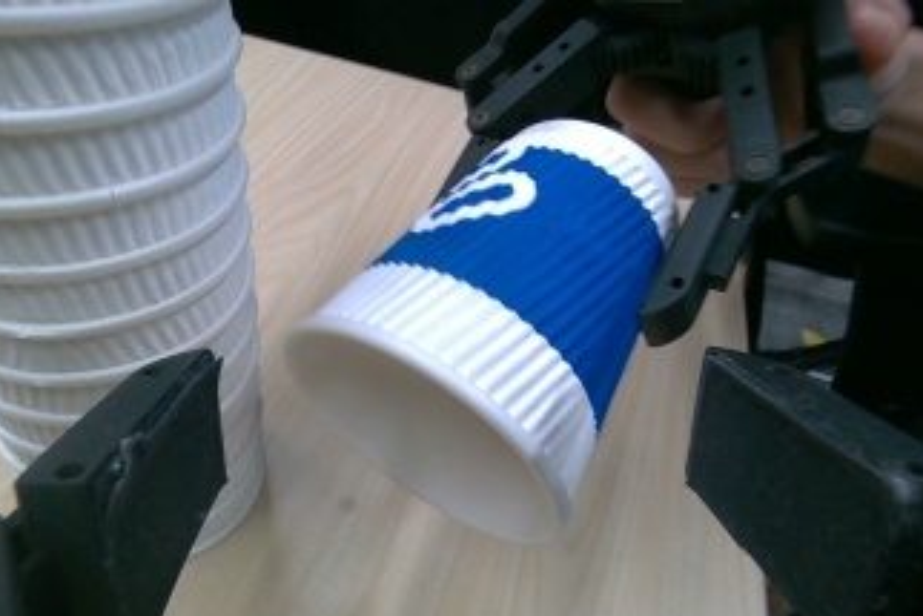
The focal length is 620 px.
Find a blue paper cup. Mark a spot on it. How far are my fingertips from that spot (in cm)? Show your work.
Where the fingertips would meet: pixel (448, 385), depth ≈ 11.4 cm
Blue paper cup: pixel (457, 359), depth ≈ 11.5 cm
Ahead = object depth - fingertip depth = 11.5 - 11.4 = 0.1 cm
Right of the fingertips ≈ 0.2 cm
Down from the fingertips ≈ -0.5 cm
Straight-line distance = √(ahead² + right² + down²) = √(0.1² + 0.2² + (-0.5)²) = 0.5 cm
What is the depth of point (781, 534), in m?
0.075
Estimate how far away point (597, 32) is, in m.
0.188
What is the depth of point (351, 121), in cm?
45.6
